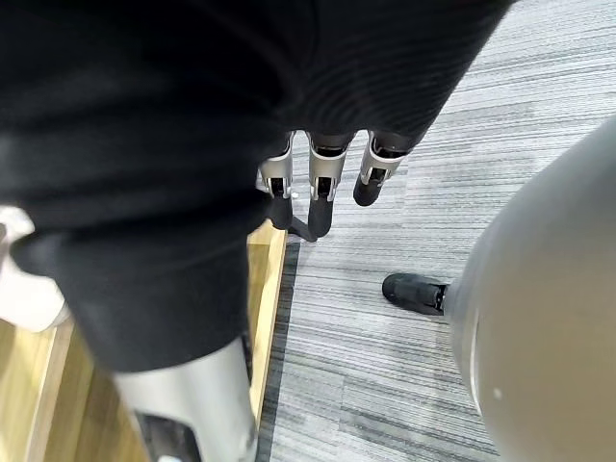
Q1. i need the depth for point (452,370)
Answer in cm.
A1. 48.1

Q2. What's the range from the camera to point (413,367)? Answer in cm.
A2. 50.7

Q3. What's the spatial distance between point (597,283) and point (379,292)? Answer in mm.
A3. 472

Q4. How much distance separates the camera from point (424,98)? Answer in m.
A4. 0.073

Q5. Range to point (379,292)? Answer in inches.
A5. 22.1

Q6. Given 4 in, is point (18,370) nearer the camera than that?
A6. No.

